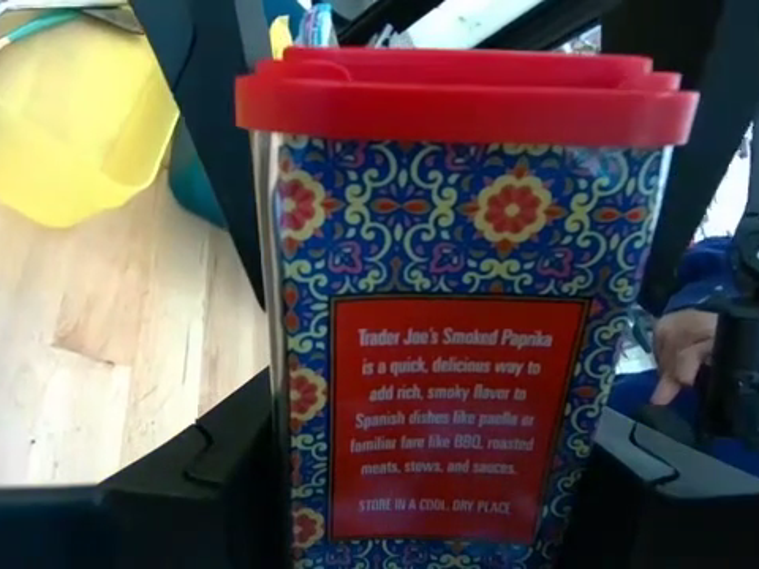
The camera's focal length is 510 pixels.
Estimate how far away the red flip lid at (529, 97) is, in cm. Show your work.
Physical size ≈ 4.5 cm
Opposite edges: (237, 89), (696, 102)
Size in the image = √((696 − 237)² + (102 − 89)²) = 459 px
Distance from the camera = focal length × physical size ÷ size in the image = 510 × 4.5 ÷ 459 = 5.0 cm
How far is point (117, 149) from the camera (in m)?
0.333
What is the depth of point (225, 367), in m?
0.340
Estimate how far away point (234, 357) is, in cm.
34.9
